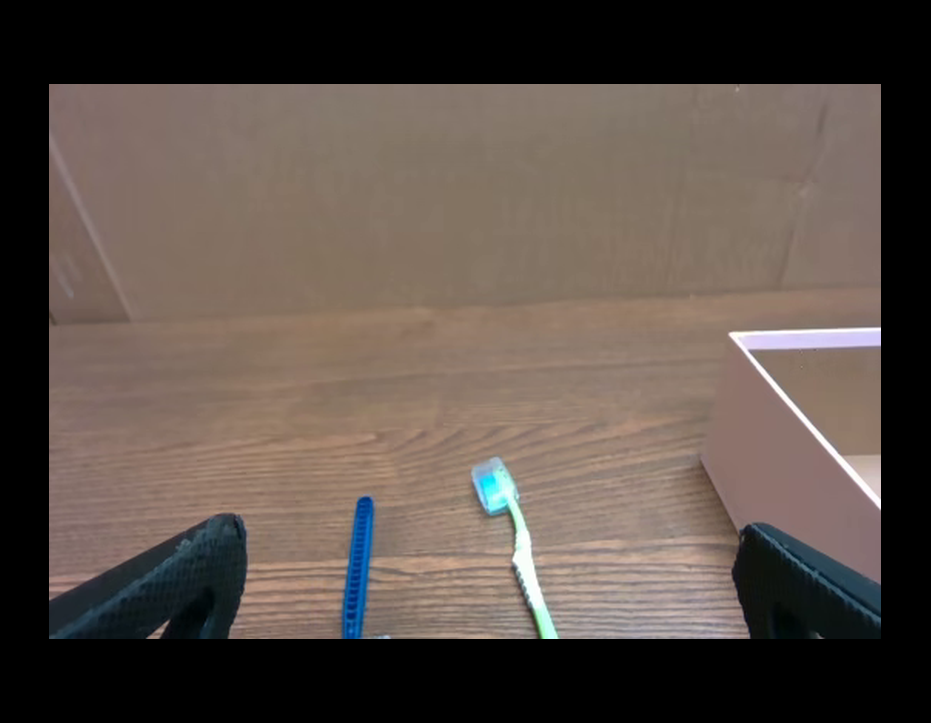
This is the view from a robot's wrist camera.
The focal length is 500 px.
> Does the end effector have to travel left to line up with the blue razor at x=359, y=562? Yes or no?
yes
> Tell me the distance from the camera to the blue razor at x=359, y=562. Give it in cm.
approx. 28.3cm
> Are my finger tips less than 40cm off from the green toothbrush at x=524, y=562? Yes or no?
yes
